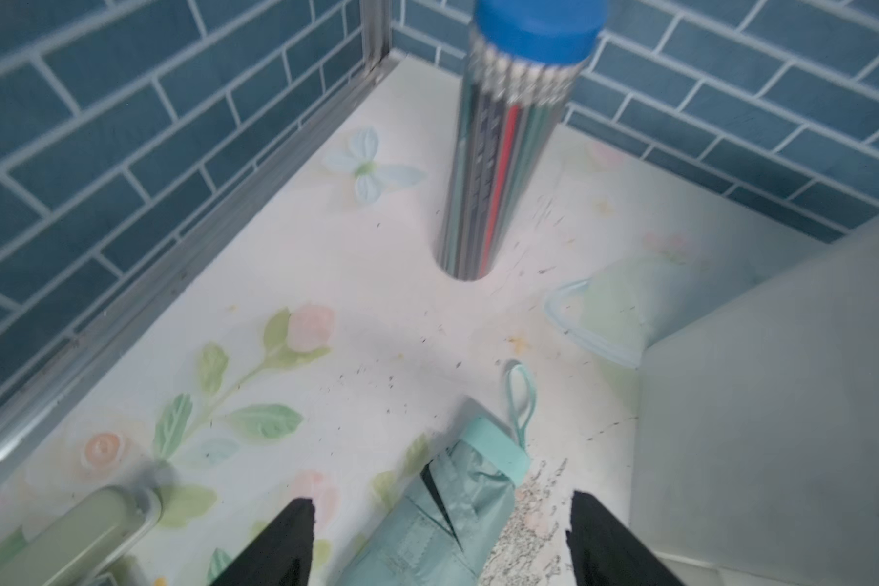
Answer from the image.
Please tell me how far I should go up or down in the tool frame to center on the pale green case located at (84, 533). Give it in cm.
Move 10.7 cm down.
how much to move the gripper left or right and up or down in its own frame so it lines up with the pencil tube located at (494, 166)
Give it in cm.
Move 3.5 cm right and 7.1 cm up.
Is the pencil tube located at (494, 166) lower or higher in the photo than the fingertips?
In the photo, the pencil tube located at (494, 166) appears higher than the fingertips.
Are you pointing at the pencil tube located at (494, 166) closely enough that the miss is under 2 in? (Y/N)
N
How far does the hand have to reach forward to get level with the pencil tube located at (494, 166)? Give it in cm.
17.1 cm in the pointing direction.
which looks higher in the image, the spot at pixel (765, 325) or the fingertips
The spot at pixel (765, 325) is higher in the image.
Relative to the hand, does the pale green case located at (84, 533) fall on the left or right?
left
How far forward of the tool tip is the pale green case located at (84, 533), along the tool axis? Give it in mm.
About 56 mm along the axis.
